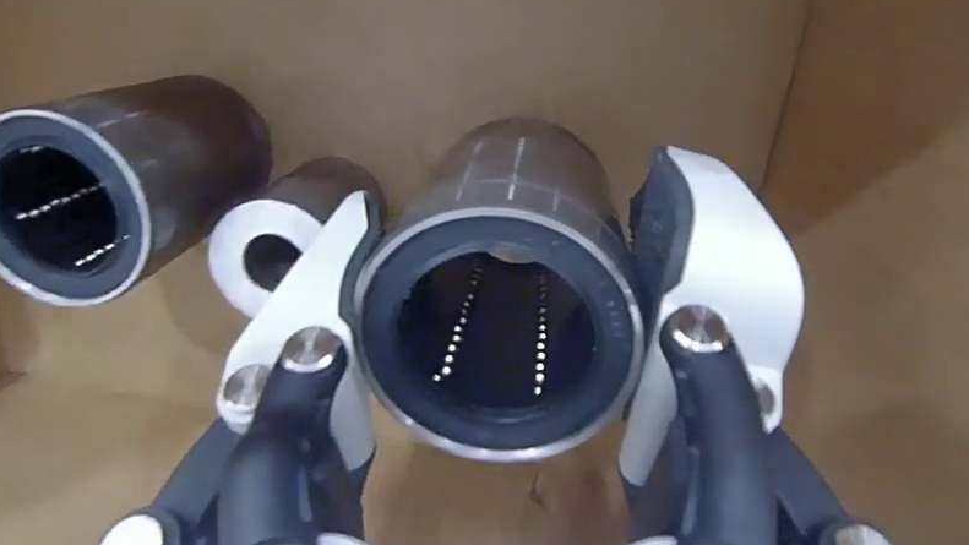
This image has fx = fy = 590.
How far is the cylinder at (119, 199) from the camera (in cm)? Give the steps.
Actual size ≈ 5.0 cm
Edges: (95, 92), (138, 282)
Apparent size = √((138 - 95)² + (282 - 92)²) = 195 px
Depth = focal length × actual size / apparent size = 590 × 5.0 / 195 = 15.1 cm
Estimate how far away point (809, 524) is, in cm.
7.1
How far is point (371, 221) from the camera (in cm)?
11.2
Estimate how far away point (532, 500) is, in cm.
21.9
